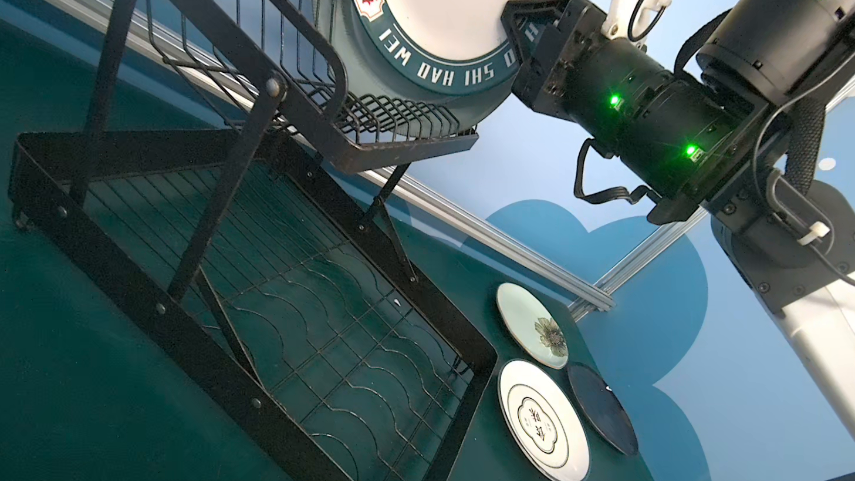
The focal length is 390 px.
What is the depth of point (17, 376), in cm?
25.3
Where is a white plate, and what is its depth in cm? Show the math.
Location: (529, 321)
Endpoints: (500, 286), (564, 366)
Size in the image = sqrt((564 - 500)^2 + (366 - 286)^2) = 102 px
Physical size ≈ 19.6 cm
Distance = focal length * physical size / size in the image = 390 * 19.6 / 102 = 74.9 cm
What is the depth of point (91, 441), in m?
0.26
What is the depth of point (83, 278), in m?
0.31
